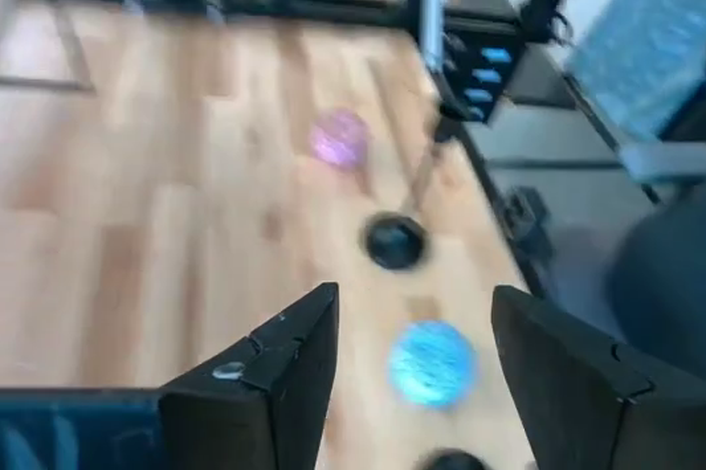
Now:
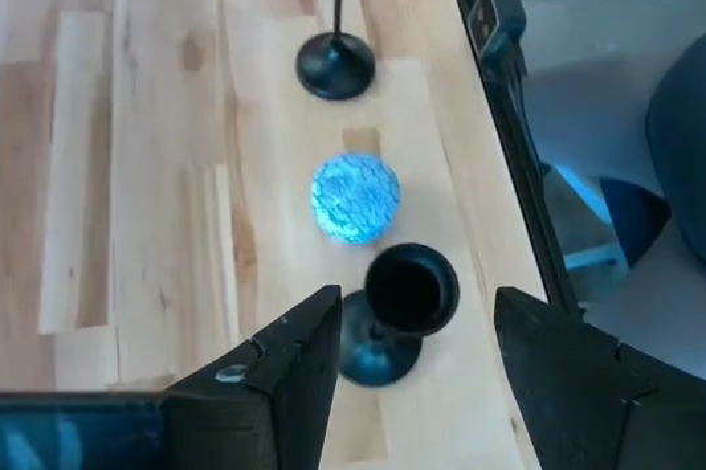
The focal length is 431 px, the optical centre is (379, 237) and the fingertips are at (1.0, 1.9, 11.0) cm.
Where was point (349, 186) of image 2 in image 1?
[433, 351]
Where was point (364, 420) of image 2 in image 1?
out of view
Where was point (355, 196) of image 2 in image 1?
[440, 361]
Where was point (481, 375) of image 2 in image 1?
out of view
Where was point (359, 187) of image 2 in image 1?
[443, 353]
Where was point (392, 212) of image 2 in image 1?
[469, 376]
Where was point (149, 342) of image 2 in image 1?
out of view
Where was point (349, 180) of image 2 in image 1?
[433, 347]
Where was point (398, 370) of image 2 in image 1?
out of view
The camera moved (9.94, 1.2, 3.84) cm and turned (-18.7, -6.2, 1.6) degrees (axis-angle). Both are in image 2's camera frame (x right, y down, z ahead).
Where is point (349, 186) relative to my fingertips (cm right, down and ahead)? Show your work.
Same point in image 1: (433, 351)
Lens distortion: small
Without the rotation = (433, 351) rotated by (18.7, 6.2, -1.6) degrees = (480, 206)
Parallax in x = 480 - 349 = 131 px
Pixels from centre = 480 - 379 = 101 px
Depth = (focal length · move right - pixels from centre · move ahead) / parallax = (431 · 9.94 - 101 · 3.84) / 131 = (4284.14 - 387.84) / 131 = 3896.3 / 131 = 29.7 cm
Right of the camera = (x - centre x) · depth / focal length = (349 - 379) · 29.7 / 431 = -2.1 cm
Down from the camera = (y - centre y) · depth / focal length = (186 - 237) · 29.7 / 431 = -3.5 cm
From the fingertips = (right, down, depth) - fingertips = (-2.1, -3.5, 29.7) - (1.0, 1.9, 11.0) = (-3.1, -5.4, 18.7) cm
Would the fingertips close on that exact spot? no
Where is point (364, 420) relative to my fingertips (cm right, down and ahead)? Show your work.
Same point in image 1: out of view, so can't triangulate
Depth by eye ≈ 29.2 cm
Right of the camera = (x - centre x) · depth / focal length = (364 - 379) · 29.2 / 431 = -1.0 cm
Down from the camera = (y - centre y) · depth / focal length = (420 - 237) · 29.2 / 431 = 12.4 cm
From the fingertips = (right, down, depth) - fingertips = (-1.0, 12.4, 29.2) - (1.0, 1.9, 11.0) = (-2.0, 10.5, 18.2) cm
Would the fingertips close on that exact spot? no
